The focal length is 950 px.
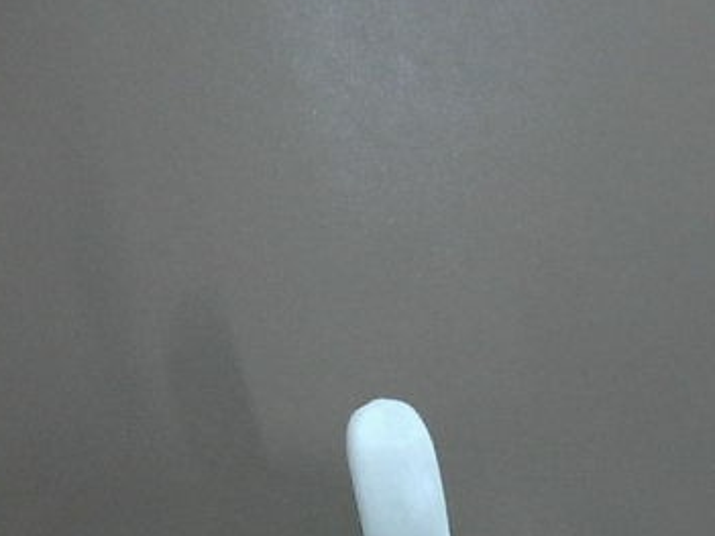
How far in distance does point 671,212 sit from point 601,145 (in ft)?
0.098

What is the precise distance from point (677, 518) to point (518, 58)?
14.6 cm

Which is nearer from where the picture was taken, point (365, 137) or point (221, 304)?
point (221, 304)

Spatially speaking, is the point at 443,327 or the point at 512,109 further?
the point at 512,109

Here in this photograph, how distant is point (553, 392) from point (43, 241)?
0.466 feet

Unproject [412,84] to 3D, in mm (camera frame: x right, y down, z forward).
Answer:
(16, -54, 283)

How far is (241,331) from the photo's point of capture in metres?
0.252

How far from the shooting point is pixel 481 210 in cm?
27.6

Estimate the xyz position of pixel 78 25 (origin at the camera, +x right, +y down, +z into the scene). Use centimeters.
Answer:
(-7.4, -6.5, 26.8)

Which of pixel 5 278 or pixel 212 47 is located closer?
pixel 5 278

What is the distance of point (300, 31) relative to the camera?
0.281 meters

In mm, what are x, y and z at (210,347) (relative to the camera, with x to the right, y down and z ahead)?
(-38, 21, 250)

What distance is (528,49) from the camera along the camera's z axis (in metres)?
0.295

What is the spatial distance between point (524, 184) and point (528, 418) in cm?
7.0

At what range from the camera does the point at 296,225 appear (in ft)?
0.866

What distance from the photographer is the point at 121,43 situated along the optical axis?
26.8 cm

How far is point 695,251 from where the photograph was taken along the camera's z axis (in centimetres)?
28.8

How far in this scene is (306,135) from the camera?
0.892 ft

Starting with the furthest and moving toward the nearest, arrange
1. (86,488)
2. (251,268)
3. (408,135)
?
(408,135) → (251,268) → (86,488)

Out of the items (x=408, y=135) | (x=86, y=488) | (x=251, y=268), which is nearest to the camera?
(x=86, y=488)

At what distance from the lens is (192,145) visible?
26.4 cm

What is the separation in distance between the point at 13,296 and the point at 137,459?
51 mm

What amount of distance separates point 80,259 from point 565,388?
0.136 metres
